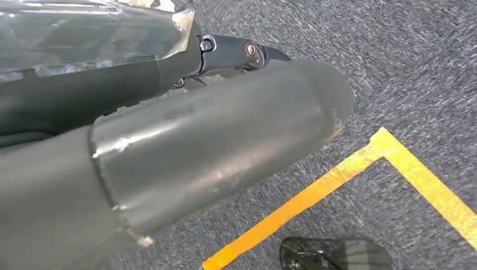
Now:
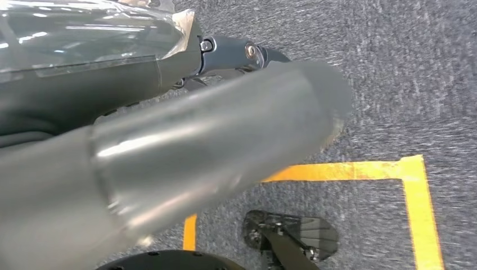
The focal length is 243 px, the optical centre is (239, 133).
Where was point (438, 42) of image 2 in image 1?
out of view
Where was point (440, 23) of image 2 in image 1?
out of view
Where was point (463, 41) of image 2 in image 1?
out of view
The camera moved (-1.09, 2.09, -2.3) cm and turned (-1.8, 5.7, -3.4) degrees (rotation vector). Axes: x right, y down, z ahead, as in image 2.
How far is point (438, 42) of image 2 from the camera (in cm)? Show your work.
Same point in image 1: out of view, so can't triangulate
Estimated depth ≈ 23.6 cm
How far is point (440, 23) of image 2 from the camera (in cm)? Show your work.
Same point in image 1: out of view, so can't triangulate
Estimated depth ≈ 23.8 cm
